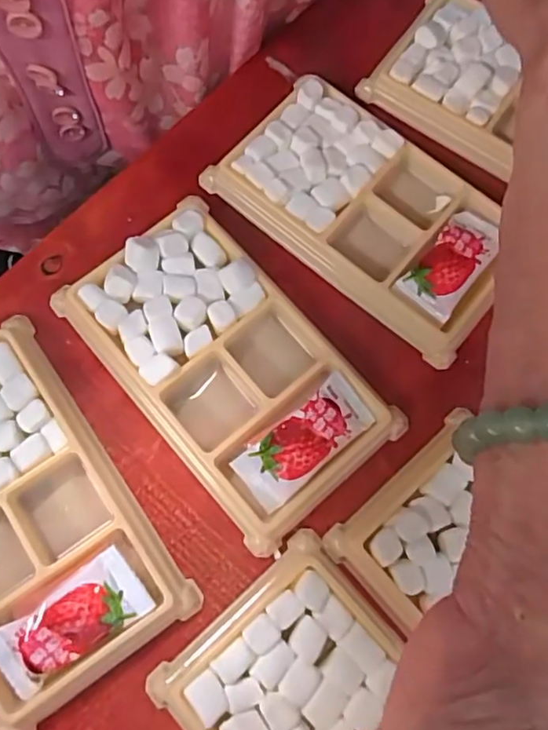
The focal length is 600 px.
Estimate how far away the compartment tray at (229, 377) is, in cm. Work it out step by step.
Endpoints: (113, 255), (335, 488)
Physical size ≈ 13.1 cm
Size in the image = sqrt((335 - 113)^2 + (488 - 255)^2) = 322 px
Distance from the camera = focal length * physical size / size in the image = 600 * 13.1 / 322 = 24.4 cm
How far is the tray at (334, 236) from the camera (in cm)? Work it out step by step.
Endpoints: (256, 126), (490, 308)
Physical size ≈ 13.2 cm
Size in the image = sqrt((490 - 256)^2 + (308 - 126)^2) = 296 px
Distance from the camera = focal length * physical size / size in the image = 600 * 13.2 / 296 = 26.8 cm
